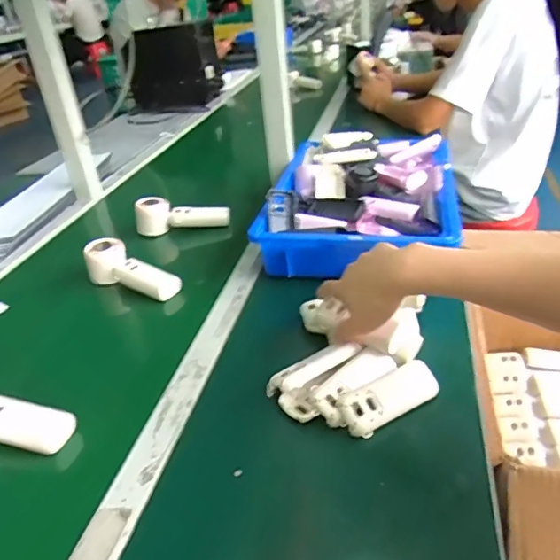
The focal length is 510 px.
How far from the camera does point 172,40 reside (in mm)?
1670

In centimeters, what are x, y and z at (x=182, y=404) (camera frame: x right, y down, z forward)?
(-10.8, 13.7, 56.5)

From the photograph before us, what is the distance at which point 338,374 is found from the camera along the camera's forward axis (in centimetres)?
56.1

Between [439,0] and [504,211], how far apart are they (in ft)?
1.98

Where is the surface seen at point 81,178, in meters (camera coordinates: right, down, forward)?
(-0.418, -0.213, 1.082)

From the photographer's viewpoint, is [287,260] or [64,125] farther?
[64,125]

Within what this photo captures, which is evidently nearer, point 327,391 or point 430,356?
point 327,391

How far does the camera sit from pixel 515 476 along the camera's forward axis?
466mm

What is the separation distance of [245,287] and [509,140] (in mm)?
981

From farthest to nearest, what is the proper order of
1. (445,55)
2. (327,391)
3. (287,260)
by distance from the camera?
(445,55)
(287,260)
(327,391)

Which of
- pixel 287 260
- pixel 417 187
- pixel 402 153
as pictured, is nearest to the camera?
pixel 287 260

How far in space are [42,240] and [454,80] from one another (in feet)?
3.43

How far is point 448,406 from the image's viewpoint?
0.53 meters

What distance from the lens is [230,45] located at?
92.49 inches

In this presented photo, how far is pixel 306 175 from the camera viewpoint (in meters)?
0.90

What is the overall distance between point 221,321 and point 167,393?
0.14 meters

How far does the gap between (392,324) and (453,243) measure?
0.17 metres

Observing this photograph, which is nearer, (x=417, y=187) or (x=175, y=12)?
(x=417, y=187)

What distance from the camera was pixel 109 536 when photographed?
44.0 cm

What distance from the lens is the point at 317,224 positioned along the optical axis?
769 mm

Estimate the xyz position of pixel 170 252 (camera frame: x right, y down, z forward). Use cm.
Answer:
(-21.5, -5.5, 101.3)

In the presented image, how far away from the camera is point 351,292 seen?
0.52 meters

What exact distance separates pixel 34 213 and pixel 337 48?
6.206 feet
